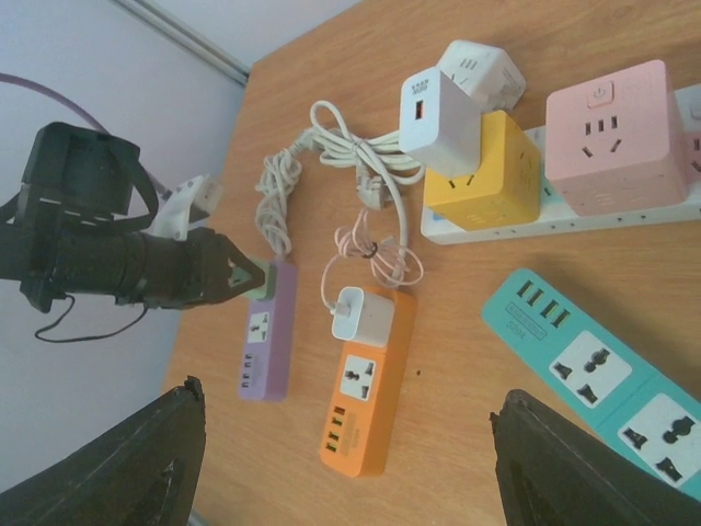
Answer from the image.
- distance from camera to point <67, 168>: 31.7 centimeters
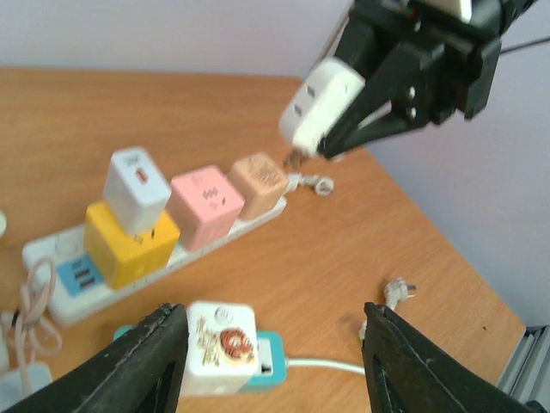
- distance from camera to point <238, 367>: 24.6 centimeters
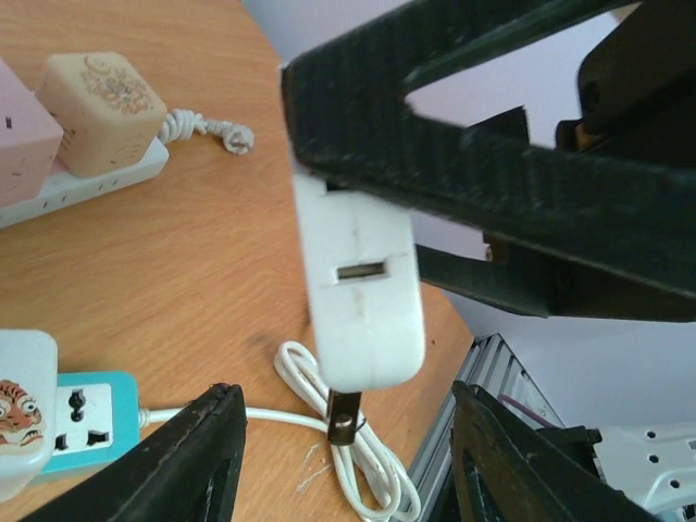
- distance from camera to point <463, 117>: 60.7 centimeters
